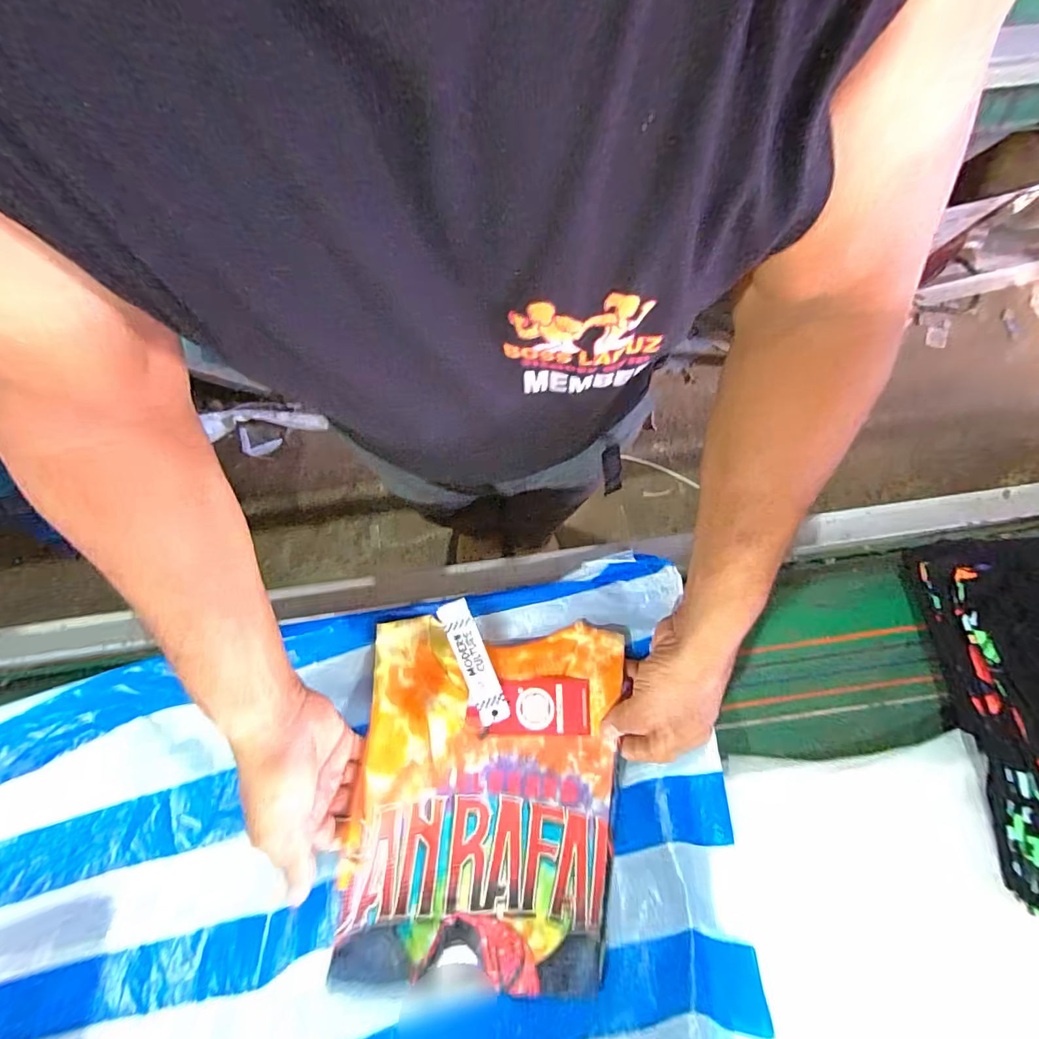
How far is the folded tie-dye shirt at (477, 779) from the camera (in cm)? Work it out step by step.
Opposite edges: (452, 603), (420, 983)
True size ≈ 32.8 cm
Size in pixels = √((452 - 420)² + (983 - 603)²) = 381 px
Focal length ≈ 480 px
Depth = focal length · true size / size in pixels = 480 · 32.8 / 381 = 41.3 cm
